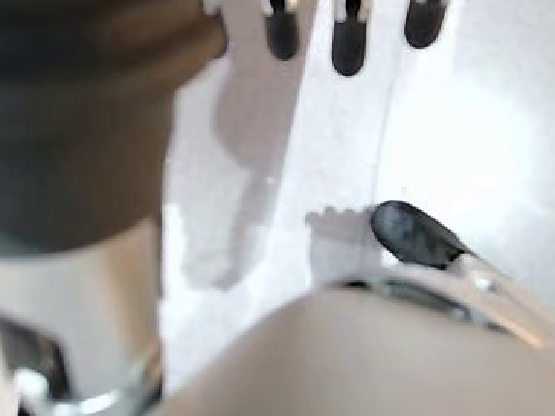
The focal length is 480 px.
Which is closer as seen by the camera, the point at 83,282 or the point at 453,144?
the point at 83,282

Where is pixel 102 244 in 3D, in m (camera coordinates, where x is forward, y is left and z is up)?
(0.073, 0.026, -0.005)

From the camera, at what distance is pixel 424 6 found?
0.153 meters

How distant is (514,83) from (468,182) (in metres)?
0.129

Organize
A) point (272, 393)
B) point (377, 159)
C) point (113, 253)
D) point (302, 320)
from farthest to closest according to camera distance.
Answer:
point (377, 159) → point (302, 320) → point (272, 393) → point (113, 253)

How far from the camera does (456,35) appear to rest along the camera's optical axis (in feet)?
1.896

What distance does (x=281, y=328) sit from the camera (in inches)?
4.85

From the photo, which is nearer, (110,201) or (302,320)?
(110,201)

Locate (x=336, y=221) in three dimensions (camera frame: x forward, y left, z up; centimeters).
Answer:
(60.1, -7.3, -1.7)

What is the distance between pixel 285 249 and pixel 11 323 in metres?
0.540

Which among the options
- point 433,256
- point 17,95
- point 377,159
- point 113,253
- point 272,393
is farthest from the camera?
point 377,159

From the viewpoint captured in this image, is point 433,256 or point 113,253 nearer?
point 113,253

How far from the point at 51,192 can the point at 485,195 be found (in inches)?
22.32

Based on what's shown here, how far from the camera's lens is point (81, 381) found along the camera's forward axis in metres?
0.087

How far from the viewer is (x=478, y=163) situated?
22.22 inches

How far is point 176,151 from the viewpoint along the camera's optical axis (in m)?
0.664

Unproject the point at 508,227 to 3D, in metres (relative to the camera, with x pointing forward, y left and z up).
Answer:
(0.553, -0.265, -0.022)

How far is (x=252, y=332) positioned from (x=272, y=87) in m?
0.545

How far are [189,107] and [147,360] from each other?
602mm

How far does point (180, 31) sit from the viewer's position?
60mm

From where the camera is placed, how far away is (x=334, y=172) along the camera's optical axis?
0.604 meters

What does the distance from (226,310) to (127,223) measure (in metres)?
0.577

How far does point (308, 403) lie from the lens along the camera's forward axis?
0.324 feet
